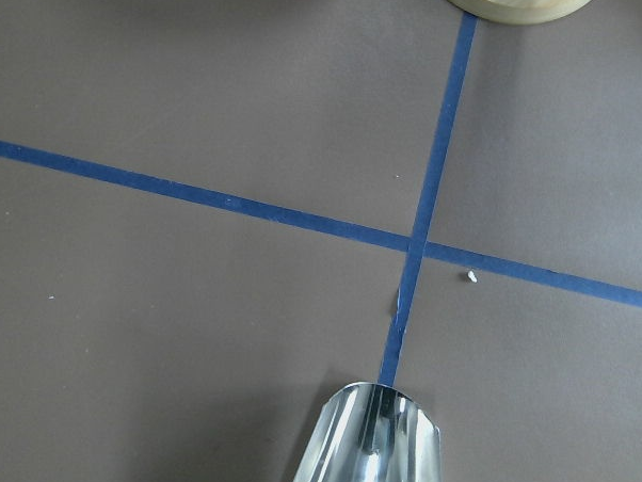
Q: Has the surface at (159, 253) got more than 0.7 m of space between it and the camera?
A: No
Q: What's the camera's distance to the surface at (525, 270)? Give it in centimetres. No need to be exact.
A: 31 cm
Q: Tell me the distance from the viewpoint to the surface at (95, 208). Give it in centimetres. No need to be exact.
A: 31 cm
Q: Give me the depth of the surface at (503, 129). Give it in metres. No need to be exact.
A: 0.32 m
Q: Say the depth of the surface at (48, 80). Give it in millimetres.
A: 316 mm
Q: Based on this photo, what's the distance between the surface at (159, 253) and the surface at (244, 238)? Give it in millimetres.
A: 54 mm
